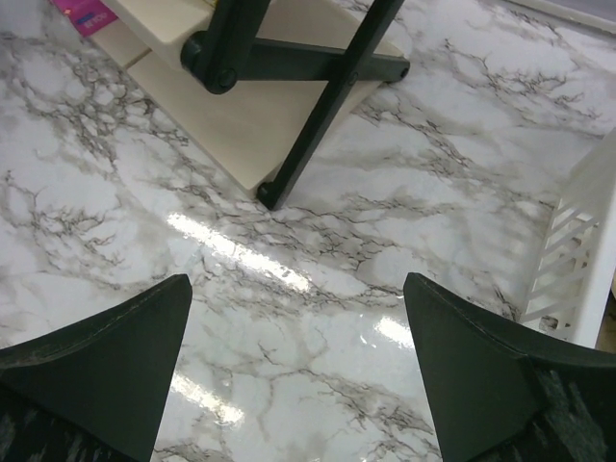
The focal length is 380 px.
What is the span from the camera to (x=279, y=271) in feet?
1.314

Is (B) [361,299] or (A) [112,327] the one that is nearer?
(A) [112,327]

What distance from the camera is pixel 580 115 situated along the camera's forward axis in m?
0.429

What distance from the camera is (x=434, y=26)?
476 millimetres

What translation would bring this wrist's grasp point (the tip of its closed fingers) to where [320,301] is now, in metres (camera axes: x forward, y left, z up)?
(0.240, -0.017, -0.051)

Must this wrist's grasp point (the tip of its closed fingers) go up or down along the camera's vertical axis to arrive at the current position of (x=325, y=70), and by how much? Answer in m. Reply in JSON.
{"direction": "up", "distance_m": 0.153}

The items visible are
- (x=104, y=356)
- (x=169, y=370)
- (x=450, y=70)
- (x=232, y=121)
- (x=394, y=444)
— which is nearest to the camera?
(x=104, y=356)

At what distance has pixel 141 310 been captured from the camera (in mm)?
106

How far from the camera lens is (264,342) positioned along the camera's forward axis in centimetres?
38.2

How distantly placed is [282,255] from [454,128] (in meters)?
0.245

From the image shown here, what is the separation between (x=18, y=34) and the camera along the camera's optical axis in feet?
1.697

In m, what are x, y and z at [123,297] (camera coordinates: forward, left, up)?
(0.404, 0.201, -0.070)

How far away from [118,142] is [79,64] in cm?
14.1

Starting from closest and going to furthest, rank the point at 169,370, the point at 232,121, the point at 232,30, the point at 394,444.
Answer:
1. the point at 169,370
2. the point at 232,30
3. the point at 394,444
4. the point at 232,121

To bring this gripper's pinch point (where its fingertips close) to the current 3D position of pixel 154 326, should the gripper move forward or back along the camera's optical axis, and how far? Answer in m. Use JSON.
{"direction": "back", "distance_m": 0.034}

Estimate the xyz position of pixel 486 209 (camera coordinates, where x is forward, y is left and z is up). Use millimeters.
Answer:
(405, -189, 25)

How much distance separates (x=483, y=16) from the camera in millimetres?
476

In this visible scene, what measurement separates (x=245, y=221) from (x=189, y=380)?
0.173m

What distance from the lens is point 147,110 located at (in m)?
0.469

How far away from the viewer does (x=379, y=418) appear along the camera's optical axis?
0.355 meters

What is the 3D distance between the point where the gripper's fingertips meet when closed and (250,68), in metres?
0.154

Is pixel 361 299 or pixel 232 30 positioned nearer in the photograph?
pixel 232 30

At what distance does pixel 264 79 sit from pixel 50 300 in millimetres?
345

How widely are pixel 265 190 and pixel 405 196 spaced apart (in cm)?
15.3

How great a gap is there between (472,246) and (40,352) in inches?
15.33

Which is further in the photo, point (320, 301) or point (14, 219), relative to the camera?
point (14, 219)

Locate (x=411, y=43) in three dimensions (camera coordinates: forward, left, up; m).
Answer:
(0.471, -0.127, 0.238)
